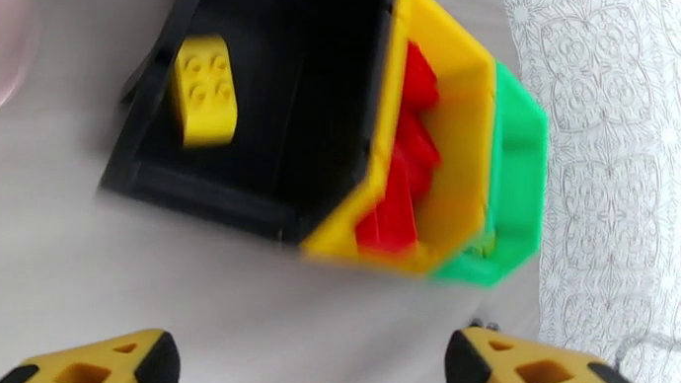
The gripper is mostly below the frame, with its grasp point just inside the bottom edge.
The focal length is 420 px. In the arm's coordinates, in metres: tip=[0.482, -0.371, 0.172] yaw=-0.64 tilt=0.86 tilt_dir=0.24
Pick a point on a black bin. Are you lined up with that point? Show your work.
Black bin: pixel (317, 46)
Going straight down, the gripper lands at: (136, 279)
Gap right in the picture ≈ 0.106 m
Gap up in the picture ≈ 0.150 m
Picture right, in the arm's axes = (cos(yaw), sin(yaw)) = (cos(-0.64), sin(-0.64)) = (0.802, -0.597)
Picture up, in the arm's axes = (-sin(yaw), cos(yaw)) = (0.597, 0.802)
Move = gap right · picture right + gap up · picture up = 0.106 · (0.802, -0.597) + 0.150 · (0.597, 0.802) = (0.175, 0.057) m
Target = tip + move = (0.482, -0.371) + (0.175, 0.057) = (0.657, -0.314) m
Distance to move = √(0.175² + 0.057²) = 0.184 m
Lined up (within 0.02 m)? 0.184 ≥ 0.02, so no
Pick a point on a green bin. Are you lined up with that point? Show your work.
Green bin: pixel (522, 133)
Going straight down, the gripper lands at: (136, 279)
Gap right in the picture ≈ 0.343 m
Gap up in the picture ≈ 0.117 m
Picture right, in the arm's axes = (cos(yaw), sin(yaw)) = (cos(-0.64), sin(-0.64)) = (0.802, -0.597)
Picture up, in the arm's axes = (-sin(yaw), cos(yaw)) = (0.597, 0.802)
Move = gap right · picture right + gap up · picture up = 0.343 · (0.802, -0.597) + 0.117 · (0.597, 0.802) = (0.345, -0.111) m
Target = tip + move = (0.482, -0.371) + (0.345, -0.111) = (0.827, -0.482) m
Distance to move = √(0.345² + (-0.111)²) = 0.362 m
Lined up (within 0.02 m)? 0.362 ≥ 0.02, so no
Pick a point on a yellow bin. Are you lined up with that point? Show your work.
Yellow bin: pixel (459, 114)
Going straight down, the gripper lands at: (136, 279)
Gap right in the picture ≈ 0.221 m
Gap up in the picture ≈ 0.116 m
Picture right, in the arm's axes = (cos(yaw), sin(yaw)) = (cos(-0.64), sin(-0.64)) = (0.802, -0.597)
Picture up, in the arm's axes = (-sin(yaw), cos(yaw)) = (0.597, 0.802)
Move = gap right · picture right + gap up · picture up = 0.221 · (0.802, -0.597) + 0.116 · (0.597, 0.802) = (0.246, -0.039) m
Target = tip + move = (0.482, -0.371) + (0.246, -0.039) = (0.728, -0.410) m
Distance to move = √(0.246² + (-0.039)²) = 0.249 m
Lined up (within 0.02 m)? 0.249 ≥ 0.02, so no
